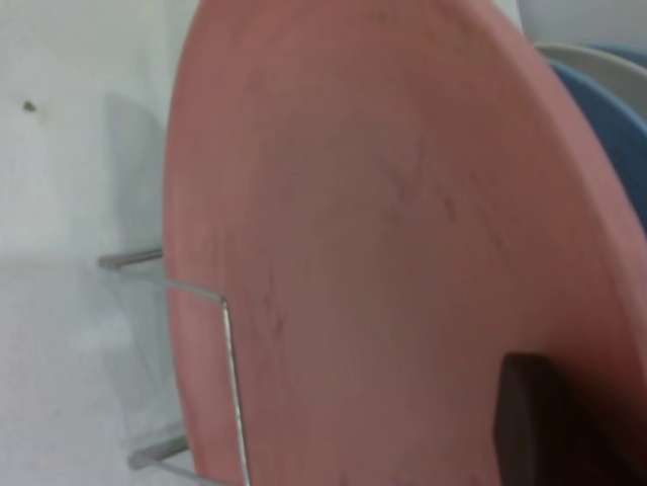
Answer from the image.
[INFO] plate in frame: yes
